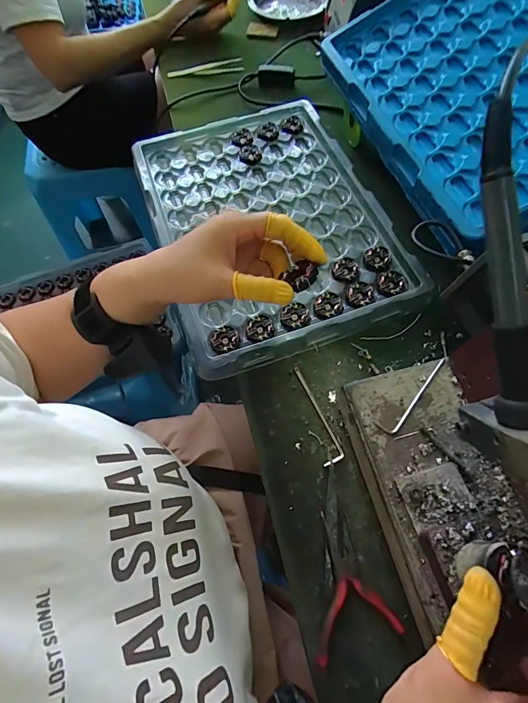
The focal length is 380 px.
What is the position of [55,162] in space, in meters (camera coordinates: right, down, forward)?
(-0.562, -0.513, 1.005)

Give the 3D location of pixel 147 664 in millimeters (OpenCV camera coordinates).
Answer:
(-61, 165, 204)

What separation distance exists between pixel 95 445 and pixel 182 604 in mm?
113

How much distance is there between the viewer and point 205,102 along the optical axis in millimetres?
598

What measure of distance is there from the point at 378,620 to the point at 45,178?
1201mm

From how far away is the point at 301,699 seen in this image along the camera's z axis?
0.254m

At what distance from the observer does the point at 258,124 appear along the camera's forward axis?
53.8 centimetres

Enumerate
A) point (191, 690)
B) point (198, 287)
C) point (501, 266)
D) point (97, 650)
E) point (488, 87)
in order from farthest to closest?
point (488, 87), point (198, 287), point (191, 690), point (97, 650), point (501, 266)

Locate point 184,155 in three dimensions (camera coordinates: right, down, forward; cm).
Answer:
(-11.6, -28.7, 54.0)

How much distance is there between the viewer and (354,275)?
42.6 cm

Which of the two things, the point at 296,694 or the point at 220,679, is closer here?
the point at 220,679

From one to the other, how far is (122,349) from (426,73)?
47.9cm

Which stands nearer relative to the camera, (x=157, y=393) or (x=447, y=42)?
(x=447, y=42)

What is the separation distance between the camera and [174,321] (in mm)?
695

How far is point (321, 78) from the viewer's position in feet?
1.975

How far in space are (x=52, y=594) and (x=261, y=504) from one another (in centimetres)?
36.7

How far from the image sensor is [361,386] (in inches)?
13.10

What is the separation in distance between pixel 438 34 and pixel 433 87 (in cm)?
8.3

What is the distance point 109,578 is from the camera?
21.2 centimetres

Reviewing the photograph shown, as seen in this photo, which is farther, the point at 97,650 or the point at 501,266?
the point at 97,650

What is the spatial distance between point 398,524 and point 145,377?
0.606 meters

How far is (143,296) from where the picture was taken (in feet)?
0.991

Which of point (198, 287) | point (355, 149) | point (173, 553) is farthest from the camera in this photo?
point (355, 149)
